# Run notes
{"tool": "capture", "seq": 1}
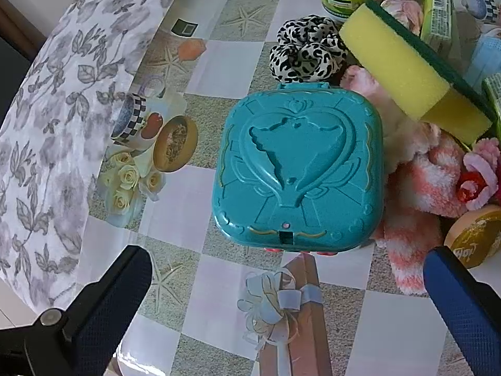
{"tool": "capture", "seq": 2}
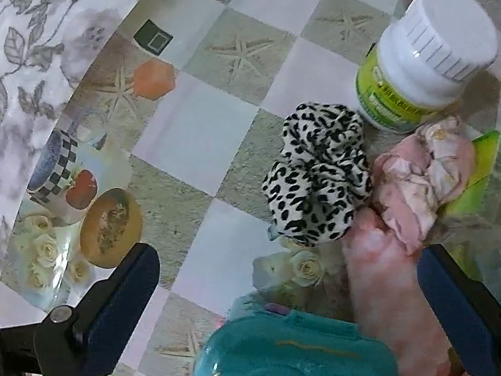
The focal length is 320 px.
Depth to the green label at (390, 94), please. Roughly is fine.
0.17 m

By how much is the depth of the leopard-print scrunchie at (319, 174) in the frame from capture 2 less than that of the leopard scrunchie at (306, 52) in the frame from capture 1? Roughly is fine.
0.05 m

